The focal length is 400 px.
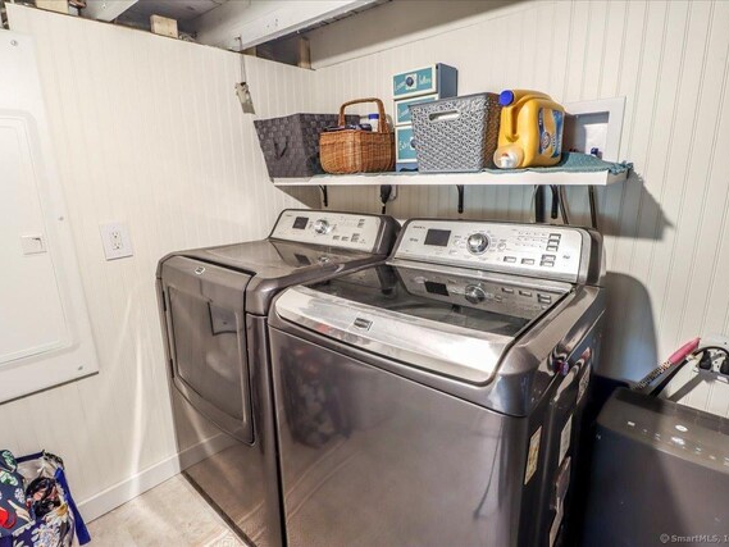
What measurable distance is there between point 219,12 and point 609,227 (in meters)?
1.90

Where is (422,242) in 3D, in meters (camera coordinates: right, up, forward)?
(0.22, 0.12, 1.53)

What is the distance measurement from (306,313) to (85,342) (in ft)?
3.45

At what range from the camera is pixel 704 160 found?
1.21m

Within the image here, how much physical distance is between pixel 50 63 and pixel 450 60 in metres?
1.46

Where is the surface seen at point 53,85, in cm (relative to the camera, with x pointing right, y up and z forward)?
(-108, 65, 140)

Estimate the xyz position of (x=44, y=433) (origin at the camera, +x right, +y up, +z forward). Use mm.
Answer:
(-1207, -604, 1527)

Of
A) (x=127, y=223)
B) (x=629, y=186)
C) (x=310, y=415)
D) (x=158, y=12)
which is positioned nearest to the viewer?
(x=310, y=415)

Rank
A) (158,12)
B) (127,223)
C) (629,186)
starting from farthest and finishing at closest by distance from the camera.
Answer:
(158,12) > (127,223) > (629,186)

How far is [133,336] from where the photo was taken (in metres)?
1.71

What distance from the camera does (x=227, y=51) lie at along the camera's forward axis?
182cm

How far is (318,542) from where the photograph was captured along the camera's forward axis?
1.24m

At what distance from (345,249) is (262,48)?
131cm

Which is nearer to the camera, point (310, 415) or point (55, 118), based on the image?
point (310, 415)

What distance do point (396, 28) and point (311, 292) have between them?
52.8 inches

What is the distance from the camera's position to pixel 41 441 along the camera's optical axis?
152cm

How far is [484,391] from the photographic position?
76 cm

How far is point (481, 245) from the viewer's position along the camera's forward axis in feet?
4.47

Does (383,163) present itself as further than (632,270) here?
Yes

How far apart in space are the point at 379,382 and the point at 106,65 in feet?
5.05

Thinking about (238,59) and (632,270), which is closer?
(632,270)

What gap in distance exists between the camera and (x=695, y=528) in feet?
3.56

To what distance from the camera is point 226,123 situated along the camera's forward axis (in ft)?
6.16
